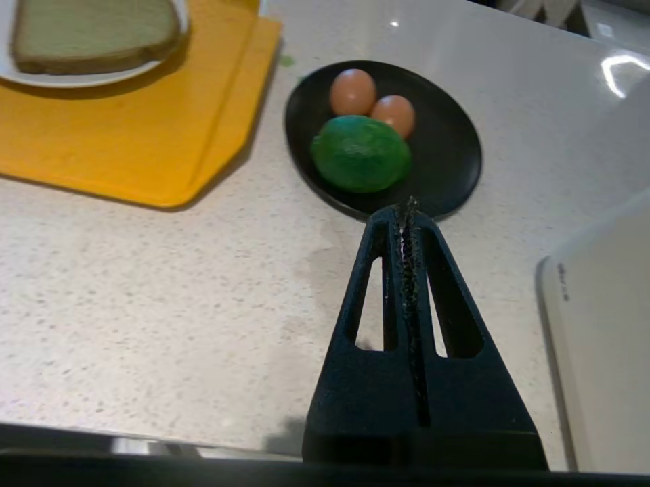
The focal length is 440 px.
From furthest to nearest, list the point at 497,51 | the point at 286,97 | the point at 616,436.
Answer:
the point at 497,51, the point at 286,97, the point at 616,436

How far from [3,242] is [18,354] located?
86mm

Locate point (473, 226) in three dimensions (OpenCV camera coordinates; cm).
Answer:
(14.5, -1.7, 41.5)

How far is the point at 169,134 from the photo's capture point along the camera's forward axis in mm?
399

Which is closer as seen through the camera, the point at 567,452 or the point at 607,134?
the point at 567,452

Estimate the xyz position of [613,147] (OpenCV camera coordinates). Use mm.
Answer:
(356, -118, 510)

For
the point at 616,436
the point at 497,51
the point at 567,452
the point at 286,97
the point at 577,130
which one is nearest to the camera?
the point at 616,436

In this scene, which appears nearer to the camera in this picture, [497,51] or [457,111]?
[457,111]

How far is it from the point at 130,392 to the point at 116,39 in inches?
11.97

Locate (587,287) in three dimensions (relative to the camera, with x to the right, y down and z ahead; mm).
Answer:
(201, 34, 317)

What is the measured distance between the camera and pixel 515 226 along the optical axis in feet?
1.392

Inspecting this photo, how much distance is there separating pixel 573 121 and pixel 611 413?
1.228ft

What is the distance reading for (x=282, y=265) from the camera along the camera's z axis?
0.360 m

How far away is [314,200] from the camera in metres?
0.396

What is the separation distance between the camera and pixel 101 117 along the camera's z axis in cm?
39.4

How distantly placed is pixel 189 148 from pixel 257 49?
124mm

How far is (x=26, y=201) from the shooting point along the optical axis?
34.8 cm

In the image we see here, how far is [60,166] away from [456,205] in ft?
1.107

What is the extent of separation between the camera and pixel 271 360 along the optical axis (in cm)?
32.5

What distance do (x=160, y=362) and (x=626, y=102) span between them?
0.639 m

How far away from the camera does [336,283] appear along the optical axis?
0.363 m

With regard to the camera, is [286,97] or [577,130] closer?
[286,97]

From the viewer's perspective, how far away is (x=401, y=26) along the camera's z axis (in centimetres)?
53.5
